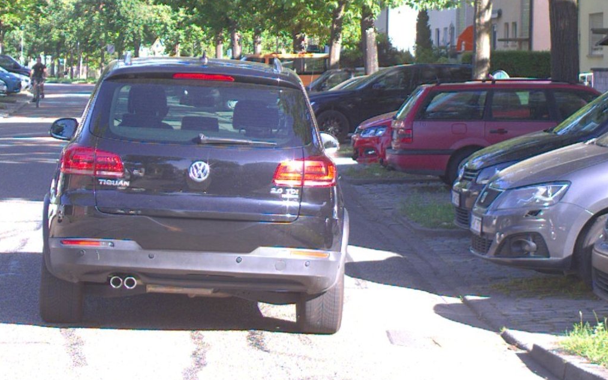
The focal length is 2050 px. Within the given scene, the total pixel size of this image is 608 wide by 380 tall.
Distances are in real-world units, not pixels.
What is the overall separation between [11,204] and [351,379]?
1309 cm

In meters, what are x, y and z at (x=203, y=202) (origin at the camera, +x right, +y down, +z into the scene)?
(-0.56, 0.07, 11.44)

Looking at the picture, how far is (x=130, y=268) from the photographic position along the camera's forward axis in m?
11.2

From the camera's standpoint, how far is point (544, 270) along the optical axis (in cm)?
1510

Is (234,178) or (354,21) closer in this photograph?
(234,178)

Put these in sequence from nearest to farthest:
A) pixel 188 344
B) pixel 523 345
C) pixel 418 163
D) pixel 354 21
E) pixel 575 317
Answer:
pixel 188 344 < pixel 523 345 < pixel 575 317 < pixel 418 163 < pixel 354 21

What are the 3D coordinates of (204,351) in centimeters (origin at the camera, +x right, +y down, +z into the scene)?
(-57, 92, 1177)

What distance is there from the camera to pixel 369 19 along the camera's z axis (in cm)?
6523

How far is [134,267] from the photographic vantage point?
445 inches

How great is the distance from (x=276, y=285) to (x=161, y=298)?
27.2 inches

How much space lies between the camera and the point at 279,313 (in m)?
12.1

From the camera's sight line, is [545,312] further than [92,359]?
Yes

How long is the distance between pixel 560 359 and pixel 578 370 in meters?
0.54

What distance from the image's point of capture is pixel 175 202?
11.4 m

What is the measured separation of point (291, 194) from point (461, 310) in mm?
3861

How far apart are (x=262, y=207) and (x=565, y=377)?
77.8 inches

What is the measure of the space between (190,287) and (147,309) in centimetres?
60

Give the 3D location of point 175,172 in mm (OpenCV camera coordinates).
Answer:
(-711, -93, 11390)

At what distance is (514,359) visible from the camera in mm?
12468

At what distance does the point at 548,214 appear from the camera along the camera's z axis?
15050 millimetres

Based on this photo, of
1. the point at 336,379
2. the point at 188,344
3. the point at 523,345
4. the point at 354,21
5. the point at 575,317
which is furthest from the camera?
the point at 354,21

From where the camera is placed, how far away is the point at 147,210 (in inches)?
448

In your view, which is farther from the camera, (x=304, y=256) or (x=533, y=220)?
(x=533, y=220)
